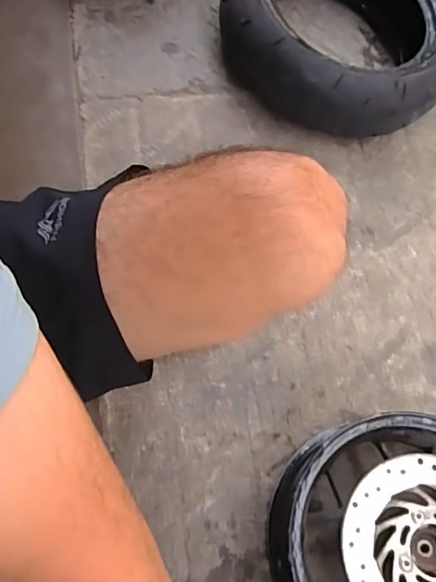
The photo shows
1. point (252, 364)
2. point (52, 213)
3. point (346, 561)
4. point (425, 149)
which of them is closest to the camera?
point (52, 213)

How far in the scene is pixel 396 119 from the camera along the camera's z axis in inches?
36.84

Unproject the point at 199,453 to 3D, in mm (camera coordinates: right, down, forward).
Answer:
(-30, 245, 705)

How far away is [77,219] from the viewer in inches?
14.49

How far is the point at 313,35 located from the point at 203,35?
258 millimetres

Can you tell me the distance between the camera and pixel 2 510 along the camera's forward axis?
170mm

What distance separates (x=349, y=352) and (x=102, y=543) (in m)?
0.67

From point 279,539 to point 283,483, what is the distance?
7.6 centimetres

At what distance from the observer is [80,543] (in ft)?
0.59

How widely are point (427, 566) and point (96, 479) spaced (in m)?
0.55

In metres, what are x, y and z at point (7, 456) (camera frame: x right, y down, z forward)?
(-0.080, 0.063, 0.171)

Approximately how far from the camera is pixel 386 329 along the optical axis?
0.84 meters

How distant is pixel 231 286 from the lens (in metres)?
0.33

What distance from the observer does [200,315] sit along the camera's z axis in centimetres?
35.3

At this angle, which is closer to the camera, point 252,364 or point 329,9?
point 252,364

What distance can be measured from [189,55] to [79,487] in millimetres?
956

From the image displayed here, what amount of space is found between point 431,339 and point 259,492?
0.41 metres

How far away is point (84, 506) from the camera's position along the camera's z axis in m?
0.18

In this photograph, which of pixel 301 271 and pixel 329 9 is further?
pixel 329 9

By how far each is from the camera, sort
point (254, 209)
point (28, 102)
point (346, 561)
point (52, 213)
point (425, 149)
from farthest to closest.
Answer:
point (425, 149), point (28, 102), point (346, 561), point (52, 213), point (254, 209)

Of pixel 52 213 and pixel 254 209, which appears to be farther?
pixel 52 213

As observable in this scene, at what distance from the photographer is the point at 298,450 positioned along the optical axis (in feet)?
2.39

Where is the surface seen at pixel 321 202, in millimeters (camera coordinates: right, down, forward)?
(67, -57, 331)
